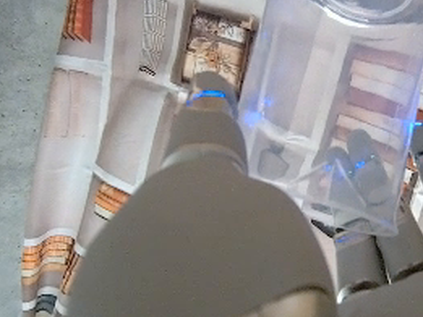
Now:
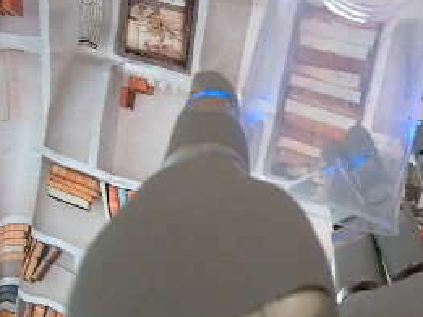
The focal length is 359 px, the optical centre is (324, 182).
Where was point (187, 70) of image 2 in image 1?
hidden
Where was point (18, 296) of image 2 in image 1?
[55, 307]
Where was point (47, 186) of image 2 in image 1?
[94, 204]
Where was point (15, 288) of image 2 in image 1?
[53, 299]
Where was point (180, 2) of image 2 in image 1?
[238, 38]
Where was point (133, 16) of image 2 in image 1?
[192, 48]
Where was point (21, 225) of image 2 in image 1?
[66, 238]
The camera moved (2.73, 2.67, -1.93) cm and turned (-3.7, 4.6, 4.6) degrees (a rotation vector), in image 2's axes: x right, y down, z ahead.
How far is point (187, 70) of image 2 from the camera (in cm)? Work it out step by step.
Match in image 1: hidden, so can't triangulate
Depth ≈ 60.8 cm
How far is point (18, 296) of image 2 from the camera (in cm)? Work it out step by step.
Match in image 1: (55, 307)
Lens distortion: small, but non-square pixels can throw off triangulation
Depth ≈ 77.4 cm
